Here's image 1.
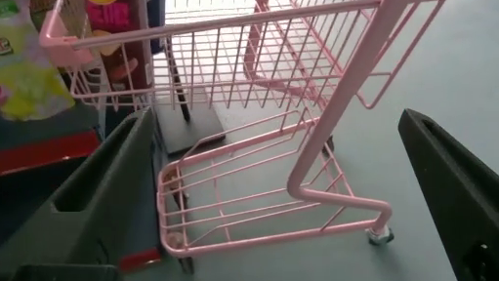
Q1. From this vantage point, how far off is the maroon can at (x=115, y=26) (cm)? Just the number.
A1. 36.8

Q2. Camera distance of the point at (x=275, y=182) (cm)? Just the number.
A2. 107.8

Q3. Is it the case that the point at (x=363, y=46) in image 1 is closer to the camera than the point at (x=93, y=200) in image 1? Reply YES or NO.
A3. NO

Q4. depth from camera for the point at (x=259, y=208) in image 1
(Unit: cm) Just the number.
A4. 101.0

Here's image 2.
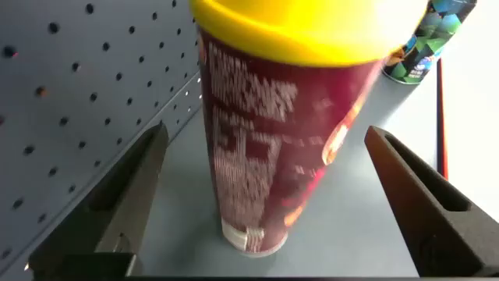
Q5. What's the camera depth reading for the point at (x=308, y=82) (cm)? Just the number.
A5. 7.9

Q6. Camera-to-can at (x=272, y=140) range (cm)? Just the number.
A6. 10.2

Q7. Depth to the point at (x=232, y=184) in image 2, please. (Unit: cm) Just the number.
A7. 13.8

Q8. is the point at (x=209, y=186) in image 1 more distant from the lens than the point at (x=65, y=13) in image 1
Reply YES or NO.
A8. YES

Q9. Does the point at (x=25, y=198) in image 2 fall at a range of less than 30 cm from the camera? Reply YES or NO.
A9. YES

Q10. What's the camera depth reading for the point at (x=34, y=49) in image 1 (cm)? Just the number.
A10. 49.3

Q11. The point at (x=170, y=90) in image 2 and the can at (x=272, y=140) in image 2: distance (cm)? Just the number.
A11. 19.9

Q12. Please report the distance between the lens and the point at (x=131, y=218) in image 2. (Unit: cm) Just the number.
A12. 8.3

